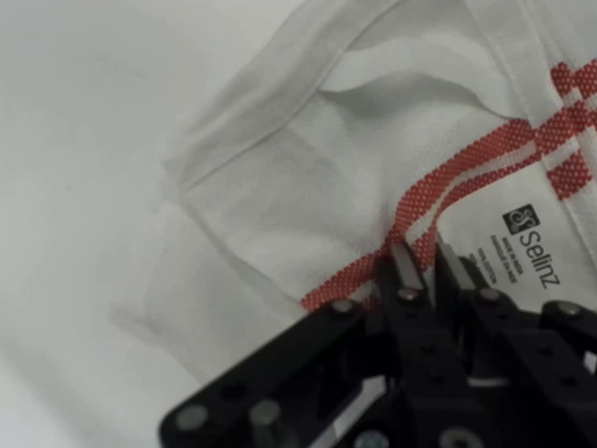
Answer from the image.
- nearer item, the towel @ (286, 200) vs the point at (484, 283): point at (484, 283)
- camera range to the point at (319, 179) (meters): 0.173
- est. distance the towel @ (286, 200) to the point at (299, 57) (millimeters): 52
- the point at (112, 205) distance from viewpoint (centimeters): 18.5
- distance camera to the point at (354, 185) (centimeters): 17.2
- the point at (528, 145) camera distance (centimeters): 16.1
